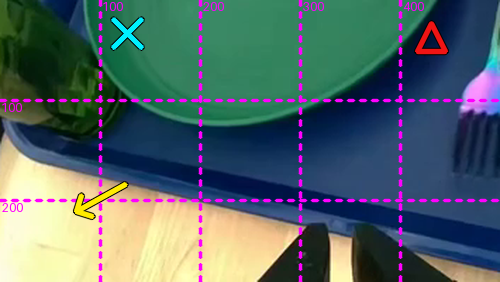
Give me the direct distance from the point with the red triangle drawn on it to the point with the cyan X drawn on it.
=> about 7.9 inches
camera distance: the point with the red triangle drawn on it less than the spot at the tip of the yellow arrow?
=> yes
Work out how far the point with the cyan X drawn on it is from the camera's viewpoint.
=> about 12.9 inches
